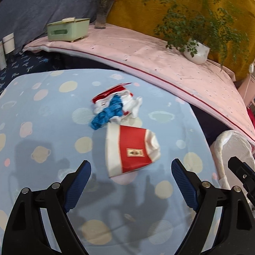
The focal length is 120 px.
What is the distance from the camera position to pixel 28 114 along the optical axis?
0.216m

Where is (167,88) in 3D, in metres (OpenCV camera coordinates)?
(0.124, -0.119, 0.345)

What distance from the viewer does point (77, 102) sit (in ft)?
0.850

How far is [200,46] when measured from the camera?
0.456 m

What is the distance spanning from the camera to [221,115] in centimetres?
31.4

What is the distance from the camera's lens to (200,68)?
538 mm

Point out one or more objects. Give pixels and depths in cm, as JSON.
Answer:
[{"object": "flattened red-and-white paper cup", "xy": [132, 152], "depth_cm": 18.4}]

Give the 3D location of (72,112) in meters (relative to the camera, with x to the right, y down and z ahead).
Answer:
(-0.120, -0.031, 0.241)

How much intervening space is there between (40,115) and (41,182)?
15.0 centimetres

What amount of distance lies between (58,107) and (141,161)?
212 mm

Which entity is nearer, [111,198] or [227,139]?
[111,198]

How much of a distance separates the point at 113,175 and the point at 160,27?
714 millimetres

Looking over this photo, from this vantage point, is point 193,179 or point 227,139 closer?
point 193,179

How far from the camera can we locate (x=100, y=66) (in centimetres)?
38.1

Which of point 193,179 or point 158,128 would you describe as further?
point 158,128

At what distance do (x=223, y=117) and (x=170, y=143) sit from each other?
255 mm

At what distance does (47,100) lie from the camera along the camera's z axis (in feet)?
0.814

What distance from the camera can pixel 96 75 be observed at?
1.100ft
